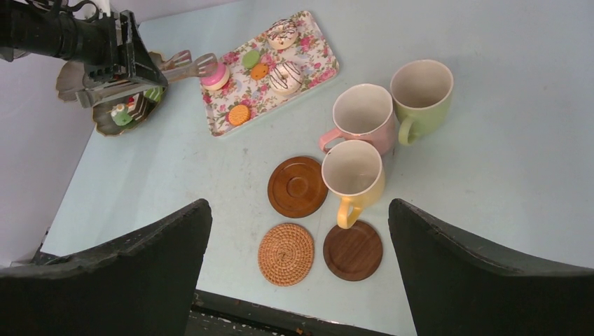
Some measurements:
the yellow mug at x=353, y=175 horizontal side vs hand ... right
